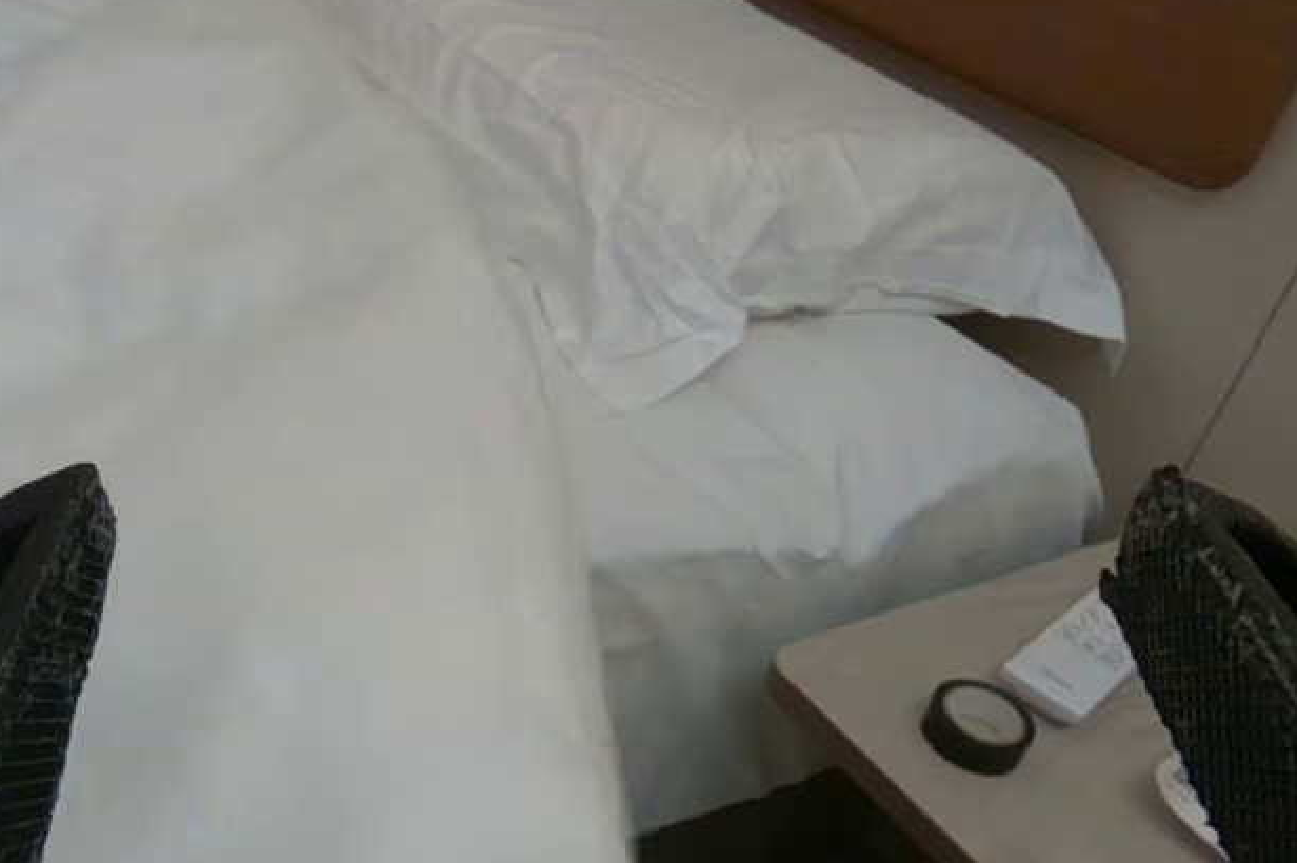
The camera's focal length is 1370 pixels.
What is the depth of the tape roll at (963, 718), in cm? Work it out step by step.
Real size ≈ 5.9 cm
Opposite edges: (929, 701), (1027, 750)
Size in the image = sqrt((1027 - 929)^2 + (750 - 701)^2) = 110 px
Distance from the camera = focal length * real size / size in the image = 1370 * 5.9 / 110 = 73.5 cm
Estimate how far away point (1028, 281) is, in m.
1.060
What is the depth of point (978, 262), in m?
1.038
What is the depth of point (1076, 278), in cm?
106.8
